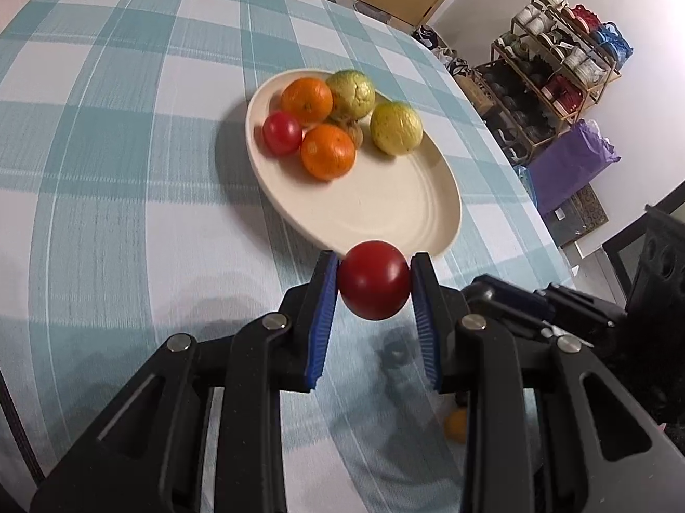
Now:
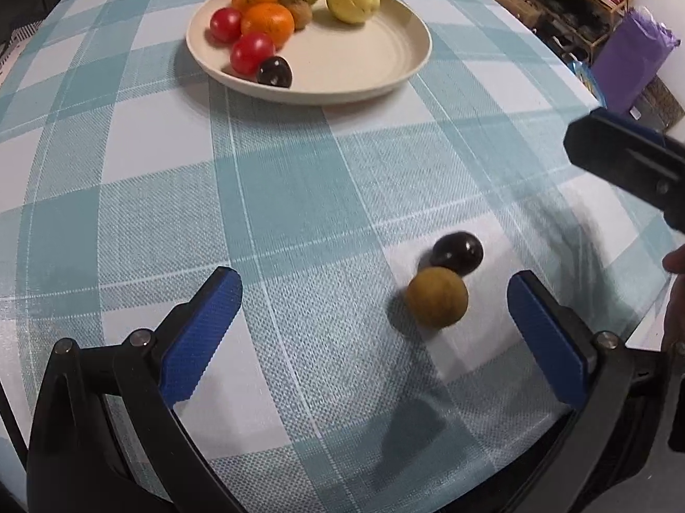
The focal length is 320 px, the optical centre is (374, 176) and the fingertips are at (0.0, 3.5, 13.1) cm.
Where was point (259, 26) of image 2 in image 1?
[324, 155]
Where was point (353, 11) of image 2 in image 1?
[396, 147]
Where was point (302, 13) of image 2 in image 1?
[356, 141]
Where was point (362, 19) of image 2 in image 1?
[399, 154]
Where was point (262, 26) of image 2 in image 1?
[328, 157]
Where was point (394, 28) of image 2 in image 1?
[422, 167]
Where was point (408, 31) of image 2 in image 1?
[434, 175]
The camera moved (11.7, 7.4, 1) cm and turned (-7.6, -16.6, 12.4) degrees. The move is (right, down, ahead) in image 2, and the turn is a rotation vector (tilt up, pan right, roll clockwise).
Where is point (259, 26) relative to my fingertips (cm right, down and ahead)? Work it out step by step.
Same point in image 1: (324, 155)
Lens distortion: too large to triangulate
Depth by eye ≈ 22.3 cm
Right of the camera ≈ -9.2 cm
Down from the camera ≈ -12.0 cm
Offset = (right, down, depth) - fingertips = (-9.2, -12.0, 22.3) - (0.0, 3.5, 13.1) = (-9.2, -15.5, 9.2) cm
Would the fingertips close on that exact spot? no
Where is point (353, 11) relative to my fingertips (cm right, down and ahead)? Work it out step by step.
Same point in image 1: (396, 147)
Lens distortion: large, but it mostly cancels out here
With the camera's turn undone = (396, 147) rotated by (7.6, 16.6, -12.4) degrees = (482, 85)
Disparity in x = 482 - 353 = 129 px
Pixels from centre = 482 - 374 = 108 px
Depth = (focal length × move right - pixels from centre × move ahead) / disparity = (320 × 11.7 - 108 × 1) / 129 = (3744 - 108) / 129 = 3636 / 129 = 28.2 cm
Right of the camera ≈ -2.1 cm
Down from the camera ≈ -16.1 cm
Offset = (right, down, depth) - fingertips = (-2.1, -16.1, 28.2) - (0.0, 3.5, 13.1) = (-2.1, -19.6, 15.1) cm
Would the fingertips close on that exact spot? no
